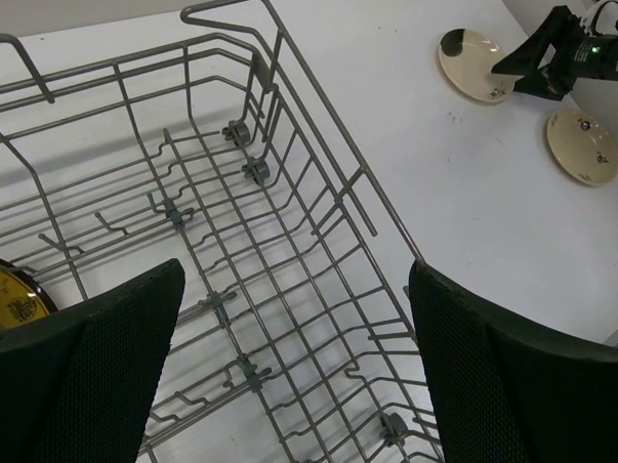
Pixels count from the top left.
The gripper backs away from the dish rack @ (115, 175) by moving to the right.
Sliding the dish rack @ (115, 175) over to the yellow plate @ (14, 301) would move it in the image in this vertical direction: down.
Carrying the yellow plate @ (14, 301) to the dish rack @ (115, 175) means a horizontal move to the right in the frame.
